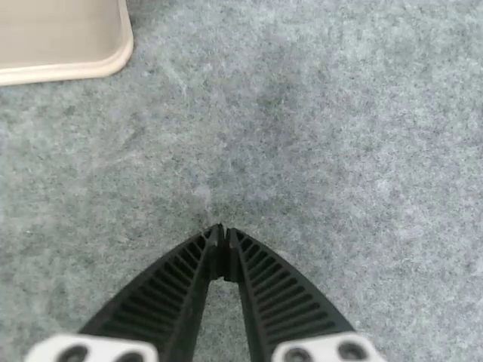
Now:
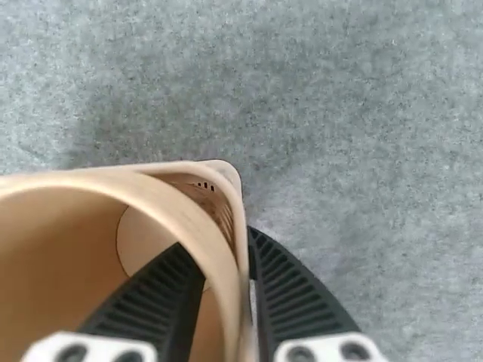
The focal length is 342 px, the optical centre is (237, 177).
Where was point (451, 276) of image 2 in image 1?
[416, 101]
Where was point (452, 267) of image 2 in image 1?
[413, 89]
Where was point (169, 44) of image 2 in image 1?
out of view
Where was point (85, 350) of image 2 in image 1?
on the gripper
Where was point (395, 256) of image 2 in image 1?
[336, 79]
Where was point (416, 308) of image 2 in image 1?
[385, 152]
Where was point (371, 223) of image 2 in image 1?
[294, 36]
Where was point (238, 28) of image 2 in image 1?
out of view
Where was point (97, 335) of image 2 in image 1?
on the gripper
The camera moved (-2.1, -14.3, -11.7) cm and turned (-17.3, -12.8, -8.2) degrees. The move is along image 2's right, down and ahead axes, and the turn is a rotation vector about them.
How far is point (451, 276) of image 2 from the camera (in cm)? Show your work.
Match in image 1: (416, 101)
Lens distortion: small
With the camera's turn undone = (416, 101) rotated by (17.3, 12.8, 8.2) degrees = (583, -2)
Parallax in y = -2 - 276 = -278 px
Pixels from centre = -2 - 177 = -179 px
Depth = (focal length * move down - pixels from centre * move ahead) / parallax = (342 * (-14.3) - (-179) * (-11.7)) / (-278) = (-4890.6 - 2094.3) / (-278) = -6984.9 / (-278) = 25.1 cm
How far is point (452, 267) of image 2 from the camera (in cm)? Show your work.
Match in image 1: (413, 89)
Lens distortion: small
With the camera's turn undone = (413, 89) rotated by (17.3, 12.8, 8.2) degrees = (585, -20)
Parallax in y = -20 - 267 = -287 px
Pixels from centre = -20 - 177 = -197 px
Depth = (focal length * move down - pixels from centre * move ahead) / parallax = (342 * (-14.3) - (-197) * (-11.7)) / (-287) = (-4890.6 - 2304.9) / (-287) = -7195.5 / (-287) = 25.1 cm
